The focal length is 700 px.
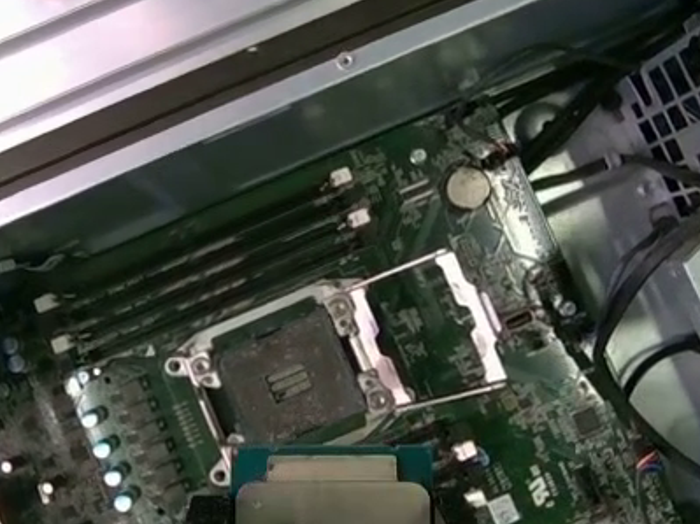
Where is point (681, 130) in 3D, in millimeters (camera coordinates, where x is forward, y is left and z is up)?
(322, -148, 59)

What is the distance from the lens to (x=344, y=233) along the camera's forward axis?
0.328 m

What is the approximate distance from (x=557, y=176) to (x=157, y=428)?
9.04 inches

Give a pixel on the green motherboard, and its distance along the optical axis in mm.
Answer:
(541,474), 334 mm

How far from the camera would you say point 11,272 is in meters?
0.290

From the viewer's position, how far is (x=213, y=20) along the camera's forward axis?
0.353 meters

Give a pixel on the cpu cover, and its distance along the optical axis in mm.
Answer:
(444, 323), 335 mm

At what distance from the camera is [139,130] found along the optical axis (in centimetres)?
18.3

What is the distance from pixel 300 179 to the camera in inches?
13.00

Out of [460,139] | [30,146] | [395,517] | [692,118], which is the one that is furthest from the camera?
[460,139]

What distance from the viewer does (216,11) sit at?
354 mm

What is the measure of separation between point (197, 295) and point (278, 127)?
110 millimetres

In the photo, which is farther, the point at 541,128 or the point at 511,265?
the point at 541,128

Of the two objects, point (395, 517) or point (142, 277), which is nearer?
point (395, 517)

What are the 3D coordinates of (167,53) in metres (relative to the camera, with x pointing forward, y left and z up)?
(0.350, 0.094, 0.108)

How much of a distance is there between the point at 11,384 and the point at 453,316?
0.212 m

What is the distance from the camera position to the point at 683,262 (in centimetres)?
26.1

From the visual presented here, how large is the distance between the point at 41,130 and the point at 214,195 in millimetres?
107

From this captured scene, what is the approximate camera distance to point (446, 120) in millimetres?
338
